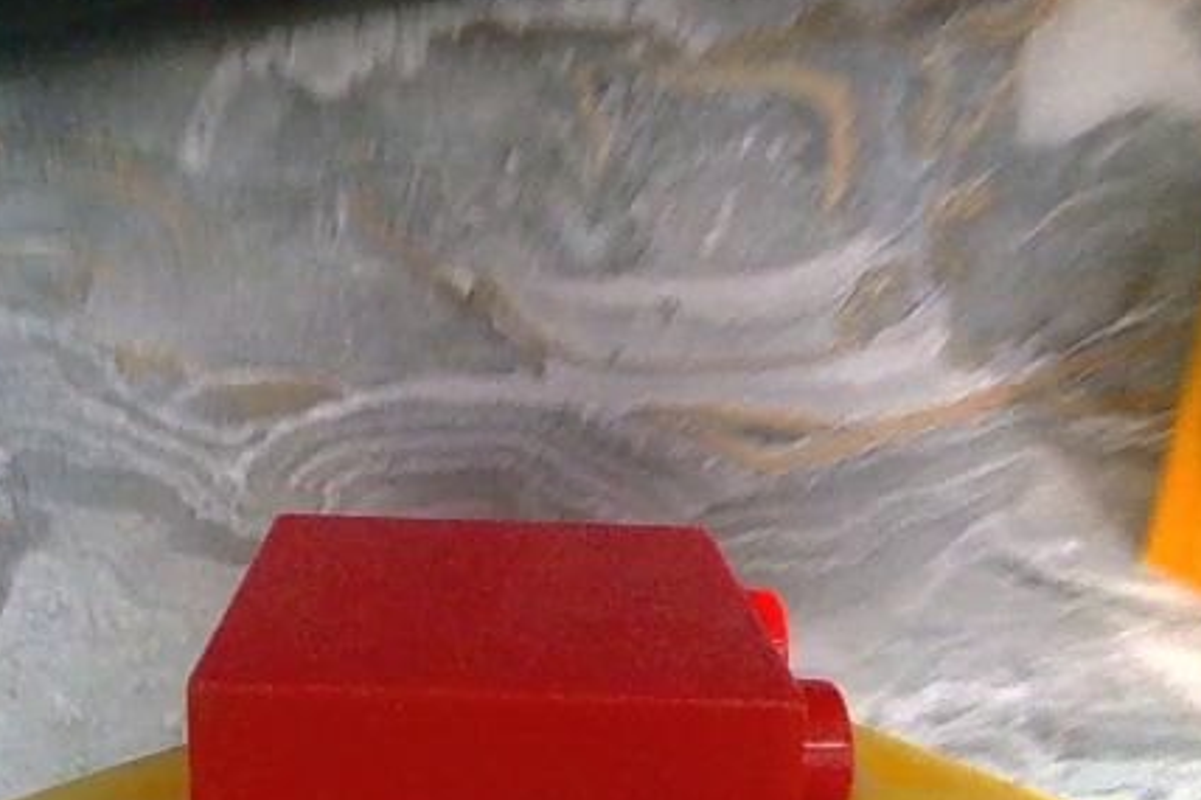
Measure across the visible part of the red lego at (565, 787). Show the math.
True size ≈ 4.3 cm
Endpoints: (195, 787), (848, 787)
Size in pixels = 848 - 195 = 653 px
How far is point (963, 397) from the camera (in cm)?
11.7
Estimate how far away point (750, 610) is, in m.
0.075
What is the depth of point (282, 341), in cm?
11.5
